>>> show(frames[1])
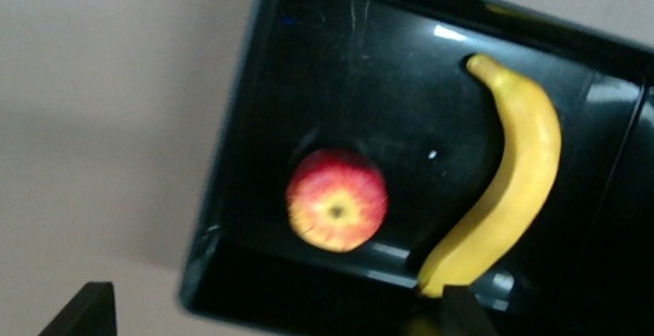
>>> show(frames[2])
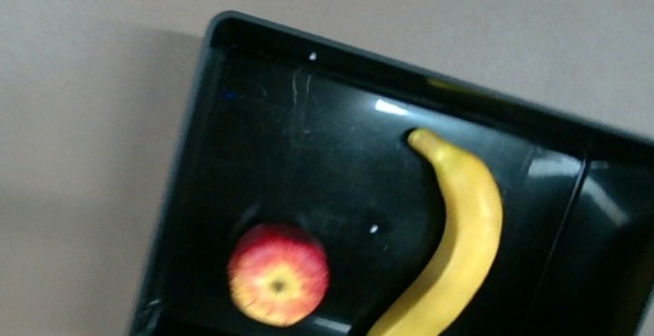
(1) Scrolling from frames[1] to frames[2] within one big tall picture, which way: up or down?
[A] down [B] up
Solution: B
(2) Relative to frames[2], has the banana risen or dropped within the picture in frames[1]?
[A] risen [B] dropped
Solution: A
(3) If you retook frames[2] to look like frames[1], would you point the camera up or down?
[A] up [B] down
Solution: B
